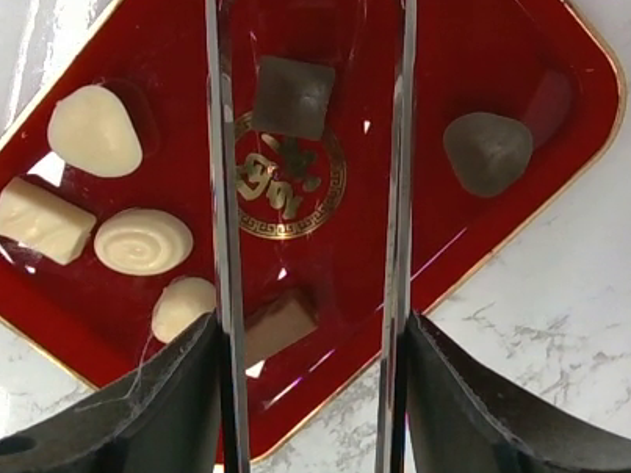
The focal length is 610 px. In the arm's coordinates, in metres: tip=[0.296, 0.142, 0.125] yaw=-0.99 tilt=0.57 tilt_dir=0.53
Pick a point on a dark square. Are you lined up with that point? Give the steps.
Dark square: pixel (293, 90)
Where the gripper would land: (303, 216)
Error right in the picture ≈ -0.004 m
Error up in the picture ≈ 0.053 m
Picture right, in the arm's axes = (cos(yaw), sin(yaw)) = (cos(-0.99), sin(-0.99)) = (0.549, -0.836)
Picture up, in the arm's axes = (-sin(yaw), cos(yaw)) = (0.836, 0.549)
Move = error right × picture right + error up × picture up = -0.004 × (0.549, -0.836) + 0.053 × (0.836, 0.549) = (0.042, 0.032) m
Goal = tip + move = (0.296, 0.142) + (0.042, 0.032) = (0.338, 0.174) m
Distance to move = √(0.042² + 0.032²) = 0.053 m
Lined up (within 0.02 m)? 0.053 ≥ 0.02, so no
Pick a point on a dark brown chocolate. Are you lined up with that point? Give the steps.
Dark brown chocolate: pixel (487, 148)
Where the gripper would land: (303, 216)
Error right in the picture ≈ 0.069 m
Error up in the picture ≈ 0.032 m
Picture right, in the arm's axes = (cos(yaw), sin(yaw)) = (cos(-0.99), sin(-0.99)) = (0.549, -0.836)
Picture up, in the arm's axes = (-sin(yaw), cos(yaw)) = (0.836, 0.549)
Move = error right × picture right + error up × picture up = 0.069 × (0.549, -0.836) + 0.032 × (0.836, 0.549) = (0.065, -0.040) m
Goal = tip + move = (0.296, 0.142) + (0.065, -0.040) = (0.361, 0.102) m
Distance to move = √(0.065² + (-0.040)²) = 0.076 m
Lined up (within 0.02 m)? 0.076 ≥ 0.02, so no
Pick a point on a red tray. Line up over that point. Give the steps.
Red tray: pixel (498, 27)
Where the gripper would land: (303, 216)
Error right in the picture ≈ 0.075 m
Error up in the picture ≈ 0.075 m
Picture right, in the arm's axes = (cos(yaw), sin(yaw)) = (cos(-0.99), sin(-0.99)) = (0.549, -0.836)
Picture up, in the arm's axes = (-sin(yaw), cos(yaw)) = (0.836, 0.549)
Move = error right × picture right + error up × picture up = 0.075 × (0.549, -0.836) + 0.075 × (0.836, 0.549) = (0.104, -0.022) m
Goal = tip + move = (0.296, 0.142) + (0.104, -0.022) = (0.400, 0.120) m
Distance to move = √(0.104² + (-0.022)²) = 0.106 m
Lined up already (within 0.02 m)? 0.106 ≥ 0.02, so no
